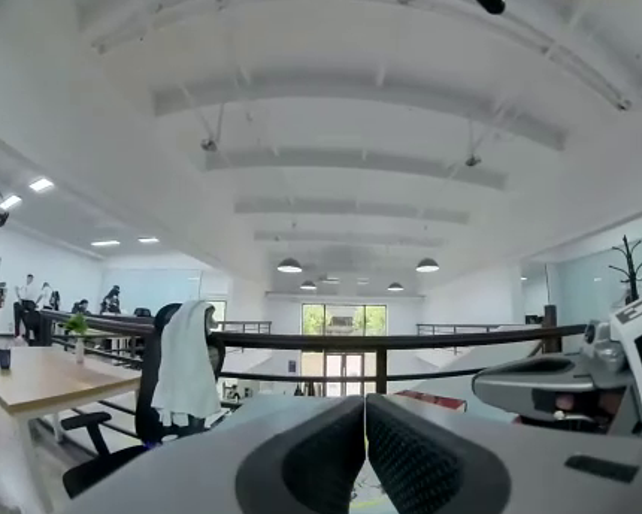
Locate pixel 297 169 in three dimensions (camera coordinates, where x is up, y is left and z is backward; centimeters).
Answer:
(160.4, 44.8, -413.5)

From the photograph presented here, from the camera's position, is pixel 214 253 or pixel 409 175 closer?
pixel 409 175

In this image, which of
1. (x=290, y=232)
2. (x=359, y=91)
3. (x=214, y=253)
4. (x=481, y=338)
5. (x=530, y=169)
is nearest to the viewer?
(x=481, y=338)

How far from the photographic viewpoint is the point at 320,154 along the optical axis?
12.362 feet

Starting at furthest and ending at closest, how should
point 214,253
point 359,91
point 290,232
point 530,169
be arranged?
1. point 290,232
2. point 214,253
3. point 530,169
4. point 359,91

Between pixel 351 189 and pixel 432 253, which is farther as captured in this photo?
pixel 432 253

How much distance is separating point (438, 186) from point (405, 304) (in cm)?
389.4

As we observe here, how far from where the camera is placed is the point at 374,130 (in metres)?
3.137

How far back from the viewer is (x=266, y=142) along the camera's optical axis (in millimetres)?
3549

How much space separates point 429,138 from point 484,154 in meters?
1.022

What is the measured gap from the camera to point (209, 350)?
0.899m

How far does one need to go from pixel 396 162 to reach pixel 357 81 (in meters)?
1.717

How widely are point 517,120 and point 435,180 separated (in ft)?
6.069

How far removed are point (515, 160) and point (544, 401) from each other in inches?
179.36

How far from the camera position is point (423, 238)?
588.3 cm

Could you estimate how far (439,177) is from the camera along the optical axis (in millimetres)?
3658

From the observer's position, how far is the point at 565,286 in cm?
318.1

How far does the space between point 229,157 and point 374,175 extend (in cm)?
259.5

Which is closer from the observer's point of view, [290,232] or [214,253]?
[214,253]

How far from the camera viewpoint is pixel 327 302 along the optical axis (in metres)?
6.778

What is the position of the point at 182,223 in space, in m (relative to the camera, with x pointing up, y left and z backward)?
(0.597, 2.310, -3.632)

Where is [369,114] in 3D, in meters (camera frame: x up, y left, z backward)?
(1.988, -0.593, -2.855)

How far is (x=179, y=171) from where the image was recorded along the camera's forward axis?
3.443 meters
